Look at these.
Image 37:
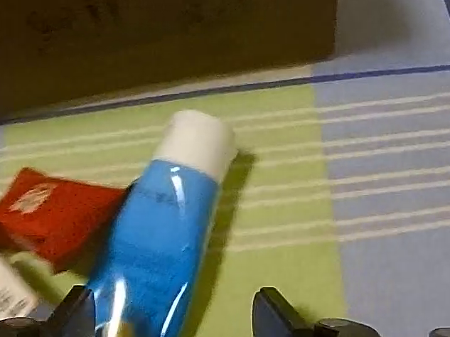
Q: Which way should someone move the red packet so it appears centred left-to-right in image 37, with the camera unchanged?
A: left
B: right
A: B
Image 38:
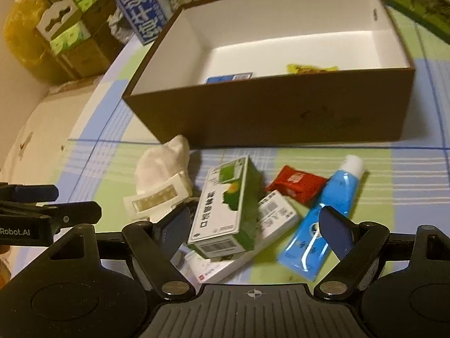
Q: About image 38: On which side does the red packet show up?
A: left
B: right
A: B
